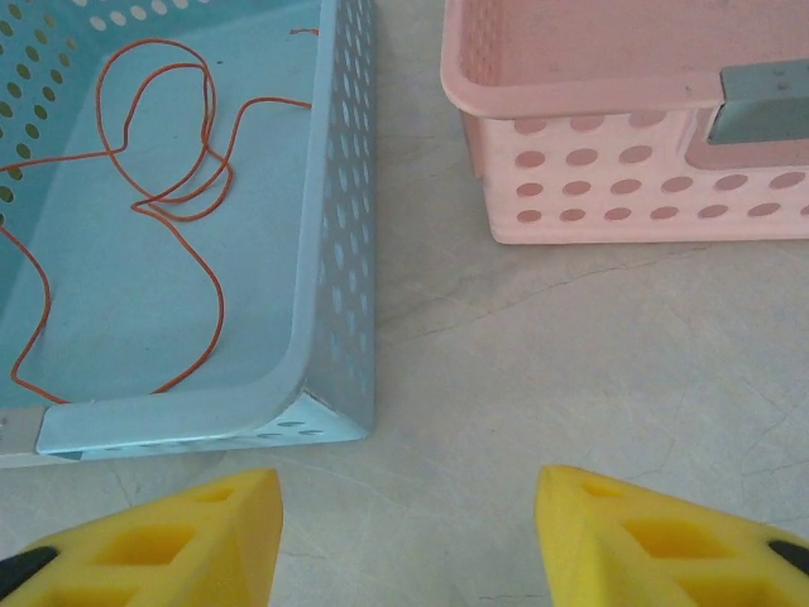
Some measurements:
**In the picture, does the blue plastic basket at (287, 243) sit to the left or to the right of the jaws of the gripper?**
left

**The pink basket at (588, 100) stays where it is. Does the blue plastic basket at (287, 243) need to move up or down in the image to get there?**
up

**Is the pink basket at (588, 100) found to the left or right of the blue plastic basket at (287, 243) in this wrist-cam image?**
right

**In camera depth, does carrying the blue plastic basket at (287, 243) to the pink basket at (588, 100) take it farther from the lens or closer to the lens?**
closer

